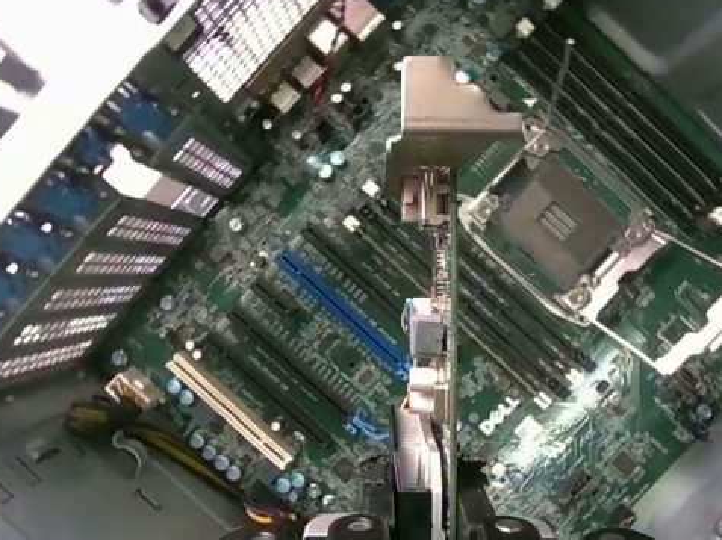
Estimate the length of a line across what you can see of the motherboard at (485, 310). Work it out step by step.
Actual span: about 29.4 cm
Endpoints: (263, 132), (674, 461)
Span in the image = sqrt((674 - 263)^2 + (461 - 132)^2) = 526 px
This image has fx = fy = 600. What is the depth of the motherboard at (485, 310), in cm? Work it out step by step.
Depth = focal length * actual span / span in the image = 600 * 29.4 / 526 = 33.5 cm
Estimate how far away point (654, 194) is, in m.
0.323
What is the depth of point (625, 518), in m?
0.323
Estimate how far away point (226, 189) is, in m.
0.314
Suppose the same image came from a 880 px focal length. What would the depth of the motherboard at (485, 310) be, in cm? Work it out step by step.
Depth = focal length * actual span / span in the image = 880 * 29.4 / 526 = 49.2 cm
